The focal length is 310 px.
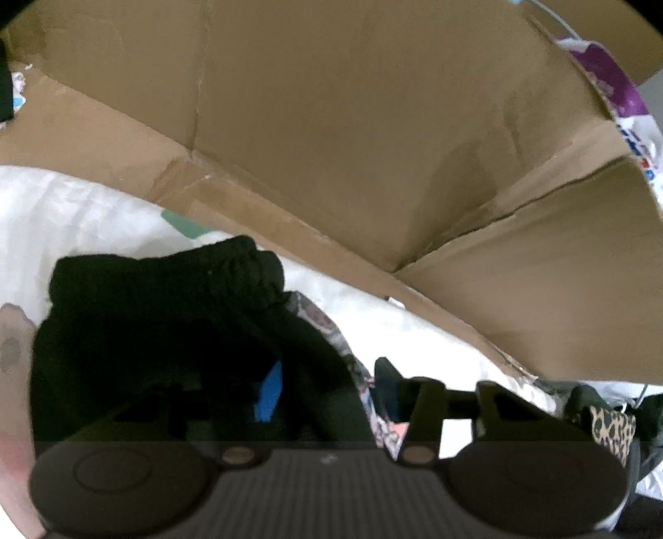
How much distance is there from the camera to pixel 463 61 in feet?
0.294

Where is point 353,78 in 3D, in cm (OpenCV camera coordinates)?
(1.0, -9.5, 11.9)

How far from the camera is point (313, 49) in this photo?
4.43 inches

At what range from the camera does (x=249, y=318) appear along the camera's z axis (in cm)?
14.5

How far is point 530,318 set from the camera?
7.39 inches

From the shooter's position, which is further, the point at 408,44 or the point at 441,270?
the point at 441,270

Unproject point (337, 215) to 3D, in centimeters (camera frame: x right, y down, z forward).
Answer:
(0.4, -5.0, 22.1)

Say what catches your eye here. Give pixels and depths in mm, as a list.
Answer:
- black garment [166, 311]: 148 mm

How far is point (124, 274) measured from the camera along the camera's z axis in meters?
0.143

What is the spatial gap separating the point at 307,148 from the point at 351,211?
0.183 feet

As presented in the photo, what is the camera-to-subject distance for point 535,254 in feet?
0.436

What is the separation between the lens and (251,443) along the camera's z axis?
6.5 centimetres

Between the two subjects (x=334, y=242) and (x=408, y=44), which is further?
(x=334, y=242)

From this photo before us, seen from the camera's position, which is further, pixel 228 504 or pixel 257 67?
pixel 257 67

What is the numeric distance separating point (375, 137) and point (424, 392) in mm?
123

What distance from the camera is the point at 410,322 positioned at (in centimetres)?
24.5

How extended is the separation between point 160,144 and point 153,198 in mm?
58

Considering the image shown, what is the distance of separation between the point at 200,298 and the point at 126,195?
13.8 cm
